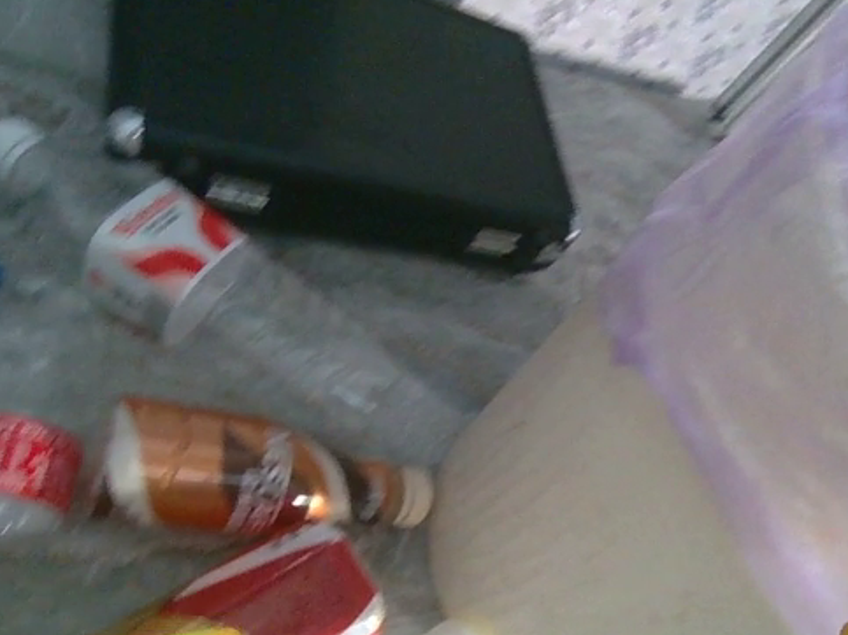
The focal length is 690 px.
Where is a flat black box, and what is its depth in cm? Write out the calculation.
Position in the image: (336, 107)
Opposite edges: (107, 69), (556, 147)
Span in the image = √((556 − 107)² + (147 − 69)²) = 456 px
Actual span ≈ 29.0 cm
Depth = focal length × actual span / span in the image = 690 × 29.0 / 456 = 43.9 cm
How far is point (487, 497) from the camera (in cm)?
33.8
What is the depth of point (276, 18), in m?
0.424
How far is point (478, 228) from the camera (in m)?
0.465
